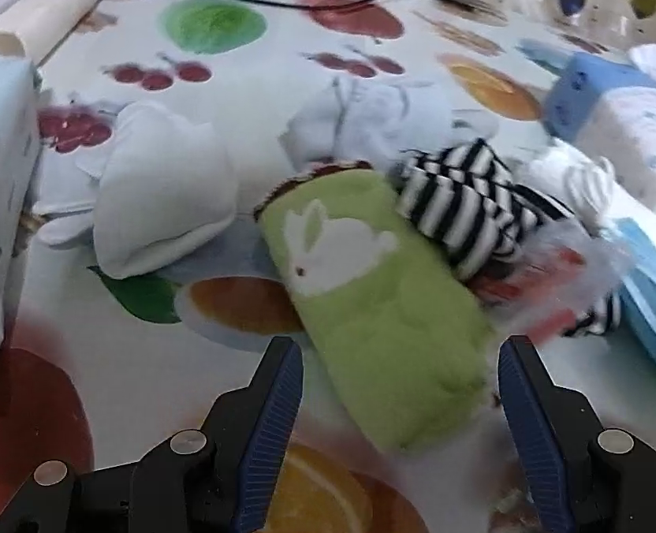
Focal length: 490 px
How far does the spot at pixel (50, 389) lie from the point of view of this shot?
6.0 inches, roughly.
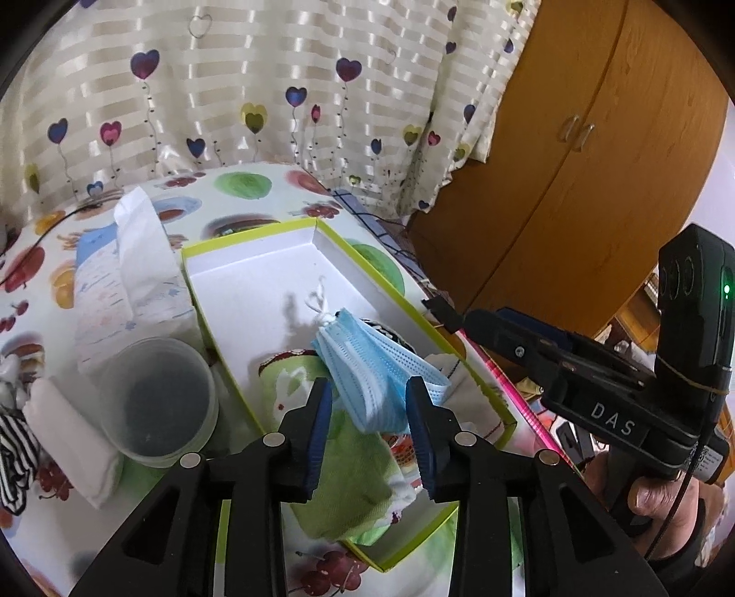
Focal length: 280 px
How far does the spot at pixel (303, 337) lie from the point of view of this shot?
8.9 inches, roughly.
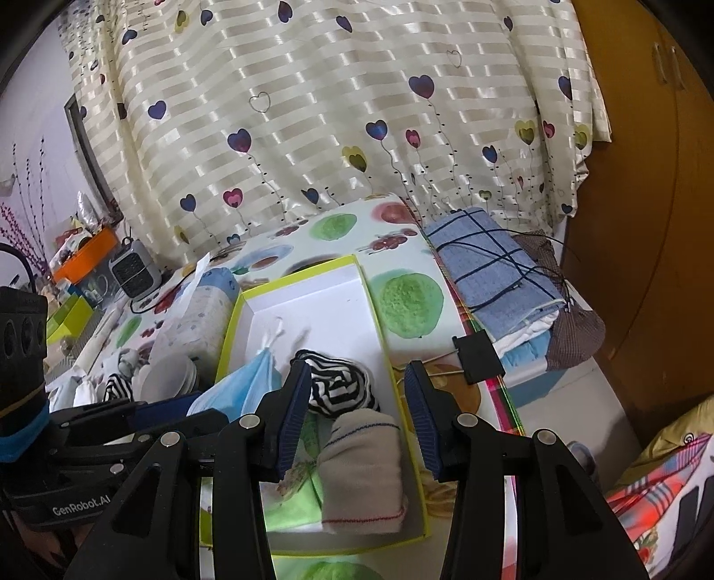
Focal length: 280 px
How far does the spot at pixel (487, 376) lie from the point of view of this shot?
7.4 inches, roughly.
